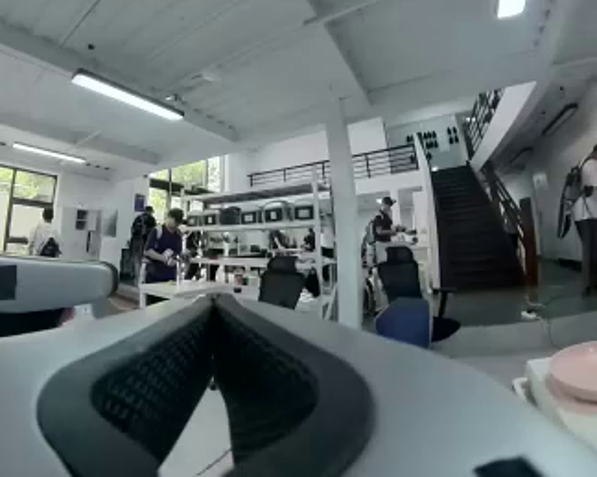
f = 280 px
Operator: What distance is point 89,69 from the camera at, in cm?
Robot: 175.4 cm from the camera.
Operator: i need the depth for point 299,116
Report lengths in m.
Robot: 3.435 m or so.
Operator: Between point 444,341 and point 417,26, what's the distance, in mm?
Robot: 2790 mm
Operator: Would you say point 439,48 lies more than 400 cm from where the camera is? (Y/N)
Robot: N
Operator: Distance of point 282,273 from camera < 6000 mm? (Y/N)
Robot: Y
